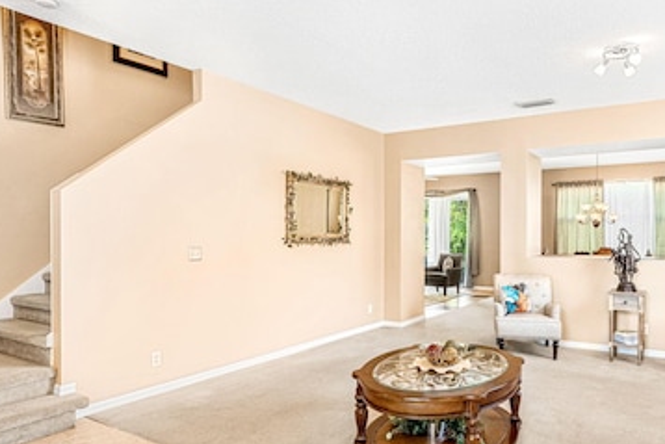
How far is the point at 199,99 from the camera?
439 cm

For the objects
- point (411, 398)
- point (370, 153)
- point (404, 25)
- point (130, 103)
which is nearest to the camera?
point (411, 398)

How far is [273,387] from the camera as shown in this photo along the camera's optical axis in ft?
13.3

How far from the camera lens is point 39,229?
469cm

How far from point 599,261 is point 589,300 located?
46 cm

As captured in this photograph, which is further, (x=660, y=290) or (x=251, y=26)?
(x=660, y=290)

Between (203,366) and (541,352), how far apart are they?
138 inches

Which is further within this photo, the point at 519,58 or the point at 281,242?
the point at 281,242

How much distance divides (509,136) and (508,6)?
9.38ft

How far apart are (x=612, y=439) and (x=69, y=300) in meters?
3.86

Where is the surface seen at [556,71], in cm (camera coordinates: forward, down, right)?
(380, -132, 198)

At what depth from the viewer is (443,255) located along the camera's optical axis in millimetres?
9706

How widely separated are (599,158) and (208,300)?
22.2ft

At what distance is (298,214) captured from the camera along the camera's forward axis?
5251 mm

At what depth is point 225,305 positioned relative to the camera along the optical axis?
4.57 m

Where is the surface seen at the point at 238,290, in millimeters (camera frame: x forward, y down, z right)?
(4678, 679, -866)

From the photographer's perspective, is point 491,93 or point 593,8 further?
point 491,93

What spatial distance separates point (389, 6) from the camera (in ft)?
9.54

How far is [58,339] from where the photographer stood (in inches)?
141

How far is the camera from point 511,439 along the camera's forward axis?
2.70 metres

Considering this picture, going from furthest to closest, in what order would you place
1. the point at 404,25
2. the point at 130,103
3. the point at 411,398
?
1. the point at 130,103
2. the point at 404,25
3. the point at 411,398

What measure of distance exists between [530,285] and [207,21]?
13.4 feet

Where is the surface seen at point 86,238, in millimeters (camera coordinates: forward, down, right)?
(3700, 130, -1754)
